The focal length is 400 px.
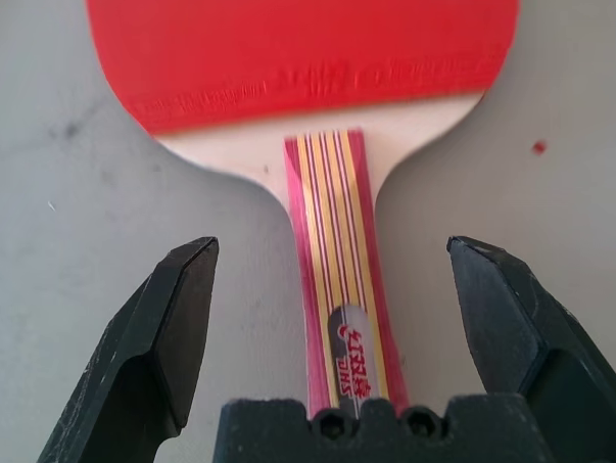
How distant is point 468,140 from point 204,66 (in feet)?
0.298

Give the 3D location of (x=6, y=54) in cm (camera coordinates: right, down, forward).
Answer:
(-11.8, -6.9, 15.3)

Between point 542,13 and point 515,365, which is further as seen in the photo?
point 542,13

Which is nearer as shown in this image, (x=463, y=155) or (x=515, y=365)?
(x=515, y=365)

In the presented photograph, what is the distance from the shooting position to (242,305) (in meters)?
0.136

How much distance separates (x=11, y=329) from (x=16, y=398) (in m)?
0.023

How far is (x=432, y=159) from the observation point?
139 millimetres

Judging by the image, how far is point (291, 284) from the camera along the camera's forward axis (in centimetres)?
13.6

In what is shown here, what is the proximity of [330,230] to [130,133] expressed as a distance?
3.45 inches

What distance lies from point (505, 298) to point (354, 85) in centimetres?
7.4

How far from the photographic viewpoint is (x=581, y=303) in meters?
0.131

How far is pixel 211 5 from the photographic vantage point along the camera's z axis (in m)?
0.119

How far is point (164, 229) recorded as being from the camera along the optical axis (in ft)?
0.461

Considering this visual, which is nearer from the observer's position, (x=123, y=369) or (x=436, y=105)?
(x=123, y=369)

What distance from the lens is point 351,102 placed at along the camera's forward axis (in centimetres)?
12.5

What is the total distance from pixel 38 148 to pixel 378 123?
125 mm

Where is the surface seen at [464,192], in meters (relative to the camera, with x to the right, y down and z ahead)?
(0.053, -0.013, 0.137)

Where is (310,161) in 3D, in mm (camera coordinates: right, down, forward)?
(1, -20, 116)

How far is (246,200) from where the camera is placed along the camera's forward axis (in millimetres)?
140

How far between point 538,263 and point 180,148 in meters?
0.123

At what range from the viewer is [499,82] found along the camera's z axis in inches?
5.56
